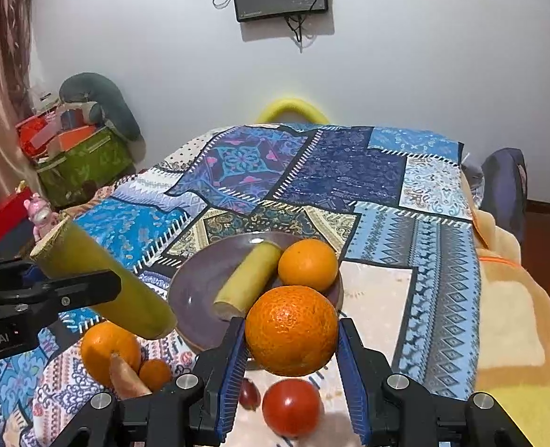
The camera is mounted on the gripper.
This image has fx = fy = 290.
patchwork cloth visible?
Yes.
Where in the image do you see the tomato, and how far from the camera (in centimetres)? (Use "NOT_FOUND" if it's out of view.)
(291,406), 18.3cm
